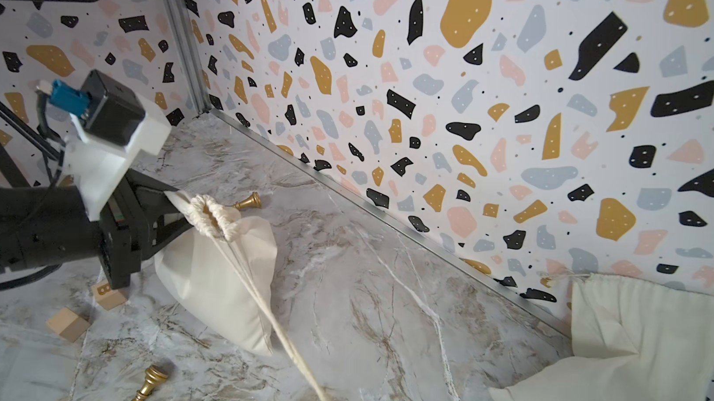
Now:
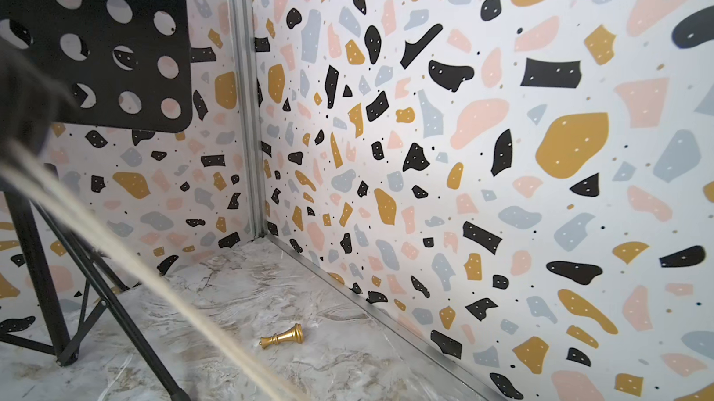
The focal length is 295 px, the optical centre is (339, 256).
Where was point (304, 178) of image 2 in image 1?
[239, 44]
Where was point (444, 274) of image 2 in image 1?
[374, 139]
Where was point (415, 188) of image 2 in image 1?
[346, 56]
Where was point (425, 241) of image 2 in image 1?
[358, 109]
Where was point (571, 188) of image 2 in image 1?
[464, 57]
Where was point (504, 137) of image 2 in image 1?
[417, 4]
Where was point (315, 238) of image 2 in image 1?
[260, 111]
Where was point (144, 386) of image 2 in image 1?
hidden
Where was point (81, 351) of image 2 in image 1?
hidden
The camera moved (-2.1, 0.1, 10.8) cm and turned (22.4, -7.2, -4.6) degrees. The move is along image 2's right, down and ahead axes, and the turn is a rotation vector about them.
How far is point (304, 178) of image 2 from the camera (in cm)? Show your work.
In image 1: (239, 44)
Lens distortion: small, but non-square pixels can throw off triangulation
Depth by eye ~ 61.2 cm
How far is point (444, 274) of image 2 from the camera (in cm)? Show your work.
In image 1: (374, 139)
Lens distortion: small, but non-square pixels can throw off triangulation
Depth by eye ~ 46.1 cm
